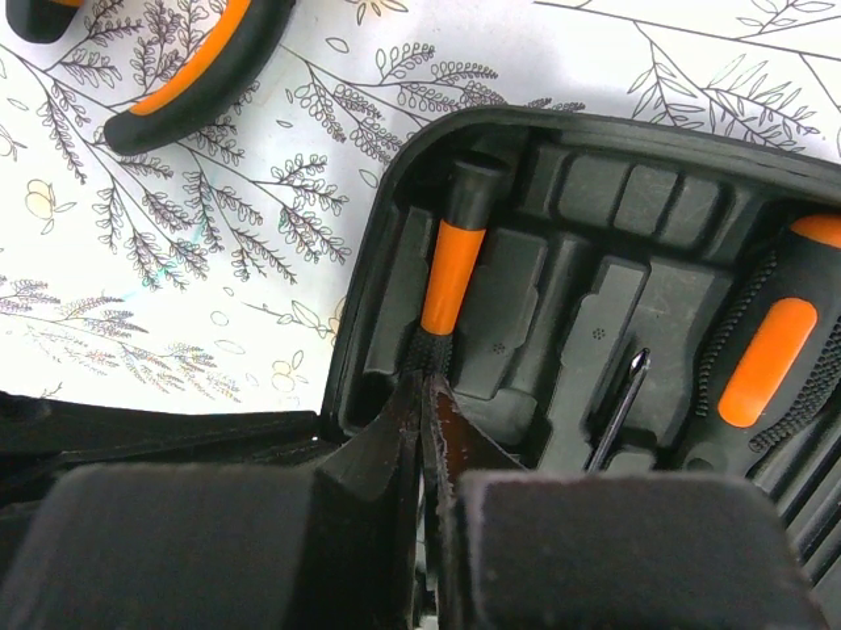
- Which side of the orange-and-black screwdriver at pixel x=769, y=373 do I nudge, right or left, so it ends up farther from the middle of the image?
- left
- If the orange-black screwdriver at pixel x=477, y=177 and the orange-and-black screwdriver at pixel x=769, y=373 swapped places, which way would the orange-black screwdriver at pixel x=477, y=177 have to move across the image, right or left?
- right
- After mirroring the image top-to-bottom, is the orange-handled pliers at pixel x=243, y=38 on the left or right side?
- left
- Were the orange-handled pliers at pixel x=243, y=38 dragged directly away from the gripper, would it drift right or left in this view?
- left
